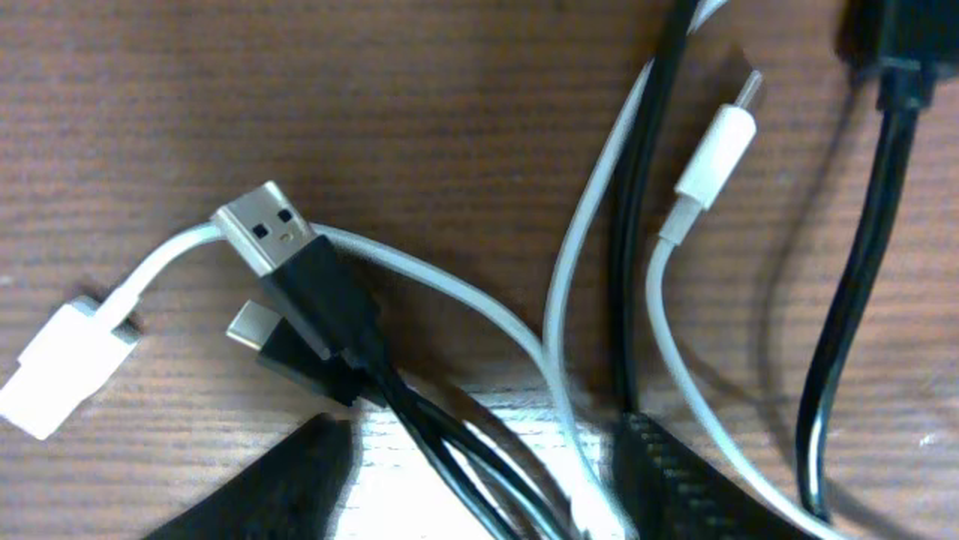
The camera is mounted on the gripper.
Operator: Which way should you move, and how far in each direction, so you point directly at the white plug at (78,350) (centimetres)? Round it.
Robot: 8 cm left; 2 cm up
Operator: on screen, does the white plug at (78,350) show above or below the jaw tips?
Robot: above
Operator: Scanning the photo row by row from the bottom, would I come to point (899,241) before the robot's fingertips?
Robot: no
